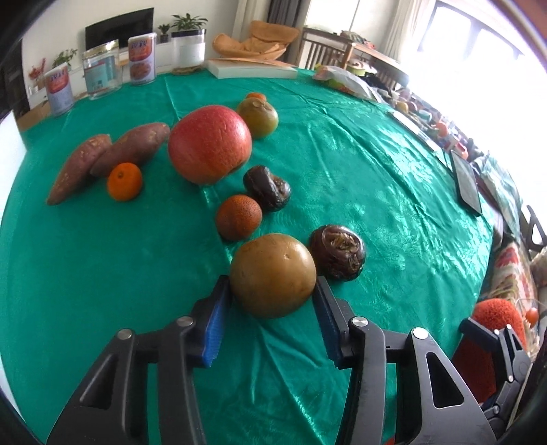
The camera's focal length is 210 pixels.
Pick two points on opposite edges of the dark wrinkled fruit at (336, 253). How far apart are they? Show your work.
True size ≈ 4.0 cm
Endpoints: (336, 224), (336, 280)
Size in pixels = 280 − 224 = 56 px
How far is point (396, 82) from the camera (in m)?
2.098
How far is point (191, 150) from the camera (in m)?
0.134
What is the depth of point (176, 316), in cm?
11.2
